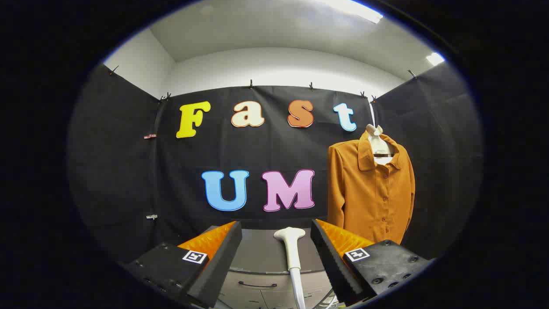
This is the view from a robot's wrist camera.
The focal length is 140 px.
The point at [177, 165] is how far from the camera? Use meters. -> 0.852 m
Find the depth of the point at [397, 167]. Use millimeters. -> 390 mm
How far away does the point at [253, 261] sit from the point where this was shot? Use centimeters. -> 29.8 cm
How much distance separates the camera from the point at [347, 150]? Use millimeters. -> 445 mm
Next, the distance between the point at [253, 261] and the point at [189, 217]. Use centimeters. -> 76.7 cm
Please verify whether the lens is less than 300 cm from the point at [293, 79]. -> yes
